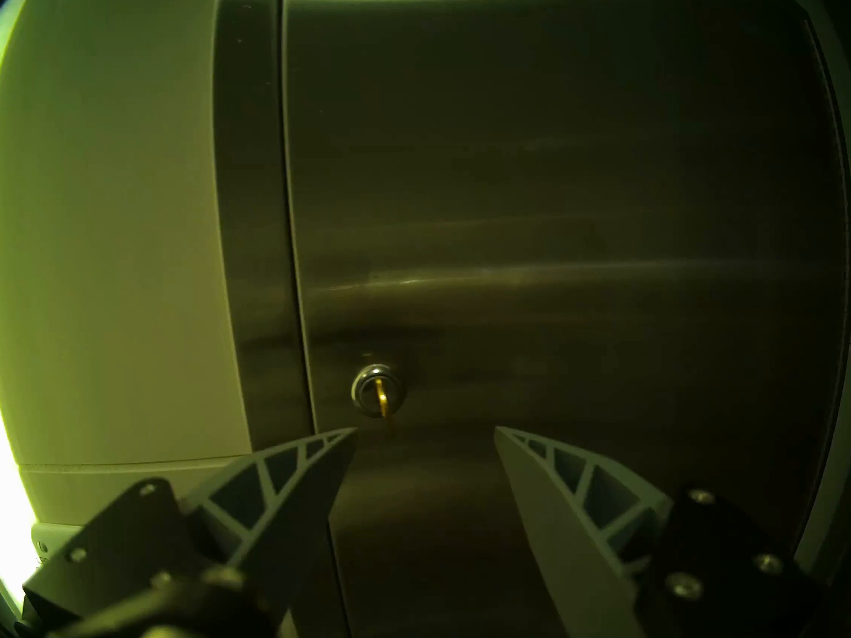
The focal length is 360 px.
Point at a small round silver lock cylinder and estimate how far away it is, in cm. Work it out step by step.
Location: (364, 383)
Edge pixels: (378, 363), (378, 418)
Apparent size = 418 - 363 = 55 px
Real size ≈ 2.2 cm
Distance from the camera = focal length × real size / apparent size = 360 × 2.2 / 55 = 14.4 cm
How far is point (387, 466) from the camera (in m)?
0.15
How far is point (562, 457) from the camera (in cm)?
9.5
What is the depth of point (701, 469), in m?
0.16
